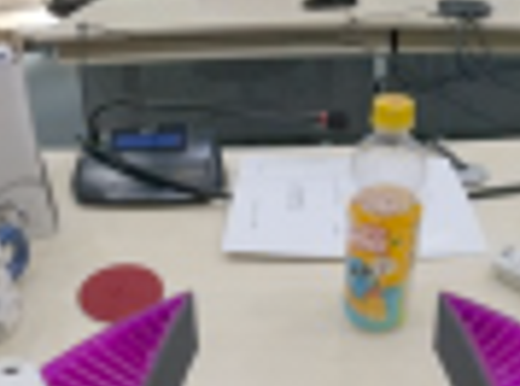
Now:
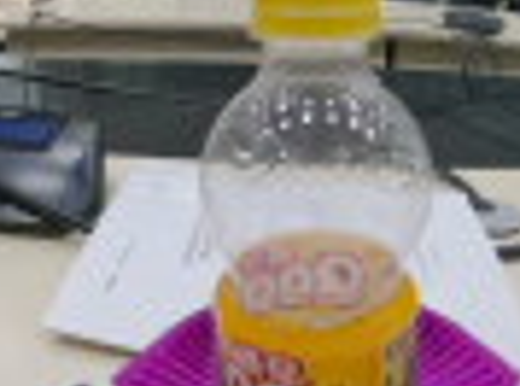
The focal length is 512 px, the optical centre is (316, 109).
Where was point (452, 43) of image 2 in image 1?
[446, 30]
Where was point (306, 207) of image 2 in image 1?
[384, 169]
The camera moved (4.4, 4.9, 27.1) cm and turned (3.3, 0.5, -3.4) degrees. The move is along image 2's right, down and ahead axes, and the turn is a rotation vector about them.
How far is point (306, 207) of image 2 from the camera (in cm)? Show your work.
Same point in image 1: (384, 169)
Lens distortion: small
With the camera's turn undone = (384, 169) rotated by (-3.3, -0.5, 3.4) degrees = (375, 203)
Shift in x = 375 - 306 = 69 px
Pixels from centre = 375 - 316 = 59 px
Depth = (focal length · move right - pixels from centre · move ahead) / shift = (512 · 4.4 - 59 · 27.1) / 69 = (2252.8 - 1598.9) / 69 = 653.9 / 69 = 9.5 cm
